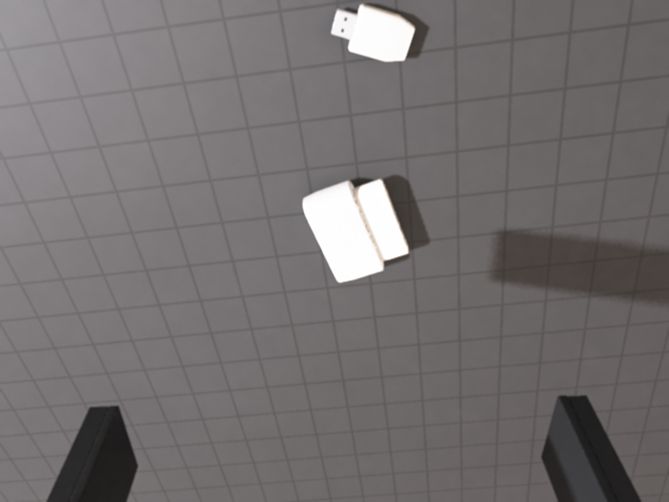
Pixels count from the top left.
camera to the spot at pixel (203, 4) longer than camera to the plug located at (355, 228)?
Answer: no
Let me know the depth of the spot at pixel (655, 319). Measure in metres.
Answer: That's 0.259m.
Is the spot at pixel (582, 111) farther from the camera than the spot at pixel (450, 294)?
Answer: no
